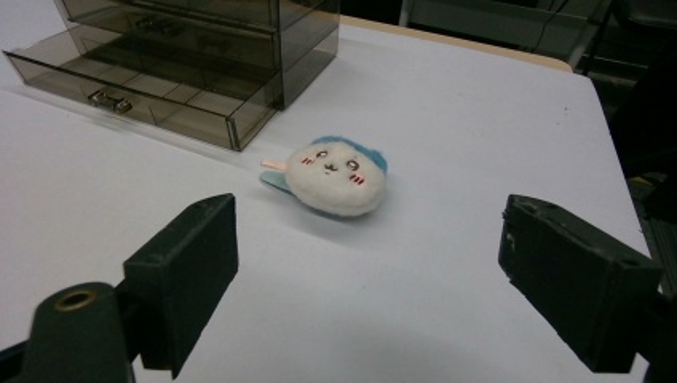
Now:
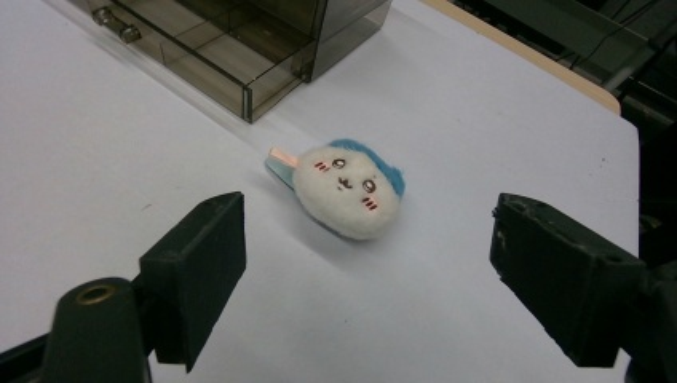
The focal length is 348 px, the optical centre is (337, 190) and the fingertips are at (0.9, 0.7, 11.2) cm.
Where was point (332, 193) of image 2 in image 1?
[322, 178]
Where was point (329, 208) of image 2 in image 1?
[322, 192]
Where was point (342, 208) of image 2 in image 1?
[333, 188]
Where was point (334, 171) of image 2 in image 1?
[319, 161]
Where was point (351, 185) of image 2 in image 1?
[337, 167]
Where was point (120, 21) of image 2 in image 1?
[112, 99]
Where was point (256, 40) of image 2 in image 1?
[230, 89]
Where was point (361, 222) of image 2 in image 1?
[354, 197]
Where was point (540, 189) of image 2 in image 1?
[516, 145]
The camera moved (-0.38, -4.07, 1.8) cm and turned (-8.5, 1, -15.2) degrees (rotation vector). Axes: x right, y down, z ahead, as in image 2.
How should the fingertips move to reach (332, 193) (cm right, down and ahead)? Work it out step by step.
Same point in image 1: (322, 178)
Lens distortion: small
Without the rotation = (322, 178) rotated by (8.5, -1, 15.2) degrees = (326, 122)
Shift in y = 122 - 193 = -71 px
Pixels from centre = 122 - 190 = -68 px
Depth = (focal length * move down - pixels from centre * move ahead) / shift = (348 * (-4.07) - (-68) * 1.8) / (-71) = (-1416.36 - (-122.4)) / (-71) = -1293.96 / (-71) = 18.2 cm
Right of the camera = (x - centre x) * depth / focal length = (332 - 337) * 18.2 / 348 = -0.3 cm
Down from the camera = (y - centre y) * depth / focal length = (193 - 190) * 18.2 / 348 = 0.2 cm
Offset = (right, down, depth) - fingertips = (-0.3, 0.2, 18.2) - (0.9, 0.7, 11.2) = (-1.2, -0.5, 7.0) cm
Would closing now pinch that exact spot? no
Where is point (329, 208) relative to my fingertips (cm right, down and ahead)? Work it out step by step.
Same point in image 1: (322, 192)
Lens distortion: small
Without the rotation = (322, 192) rotated by (8.5, -1, 15.2) degrees = (323, 136)
Shift in y = 136 - 208 = -72 px
Pixels from centre = 136 - 190 = -54 px
Depth = (focal length * move down - pixels from centre * move ahead) / shift = (348 * (-4.07) - (-54) * 1.8) / (-72) = (-1416.36 - (-97.2)) / (-72) = -1319.16 / (-72) = 18.3 cm
Right of the camera = (x - centre x) * depth / focal length = (329 - 337) * 18.3 / 348 = -0.4 cm
Down from the camera = (y - centre y) * depth / focal length = (208 - 190) * 18.3 / 348 = 0.9 cm
Offset = (right, down, depth) - fingertips = (-0.4, 0.9, 18.3) - (0.9, 0.7, 11.2) = (-1.3, 0.2, 7.1) cm
Would closing now pinch that exact spot? no
